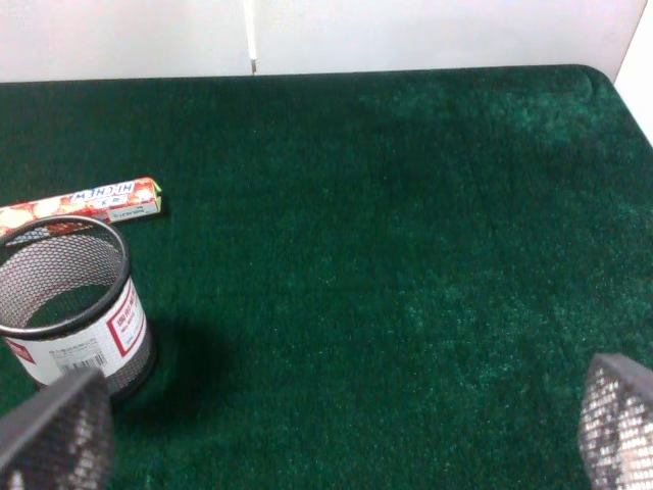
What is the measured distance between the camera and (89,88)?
2.100 ft

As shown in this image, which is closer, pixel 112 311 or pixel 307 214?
pixel 112 311

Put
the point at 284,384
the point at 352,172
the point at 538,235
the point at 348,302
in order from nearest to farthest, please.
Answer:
the point at 284,384 < the point at 348,302 < the point at 538,235 < the point at 352,172

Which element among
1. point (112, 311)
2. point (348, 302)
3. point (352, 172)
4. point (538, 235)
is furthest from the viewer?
point (352, 172)

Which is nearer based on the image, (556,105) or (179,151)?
(179,151)

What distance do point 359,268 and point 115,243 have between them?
0.613 feet

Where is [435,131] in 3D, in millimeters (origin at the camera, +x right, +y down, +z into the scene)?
(103, -111, 603)

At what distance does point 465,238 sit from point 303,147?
0.581 ft

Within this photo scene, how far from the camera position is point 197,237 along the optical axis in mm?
507

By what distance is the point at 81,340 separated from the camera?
35.4cm

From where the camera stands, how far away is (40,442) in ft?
0.296

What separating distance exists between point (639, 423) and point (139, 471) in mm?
343

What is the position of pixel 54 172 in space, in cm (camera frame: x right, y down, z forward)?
(-24.3, -6.5, 55.5)

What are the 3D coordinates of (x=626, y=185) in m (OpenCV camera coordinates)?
(0.264, -0.053, 0.556)

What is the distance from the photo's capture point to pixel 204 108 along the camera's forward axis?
0.621 meters

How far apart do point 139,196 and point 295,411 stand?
22.5cm

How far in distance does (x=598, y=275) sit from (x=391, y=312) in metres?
0.167

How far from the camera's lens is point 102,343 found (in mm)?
367

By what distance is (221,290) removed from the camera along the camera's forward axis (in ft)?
1.546

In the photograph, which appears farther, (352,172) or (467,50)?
(467,50)

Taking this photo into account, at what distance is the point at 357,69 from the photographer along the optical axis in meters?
0.694

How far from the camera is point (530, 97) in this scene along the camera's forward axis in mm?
641

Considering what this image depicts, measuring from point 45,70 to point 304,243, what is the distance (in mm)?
359
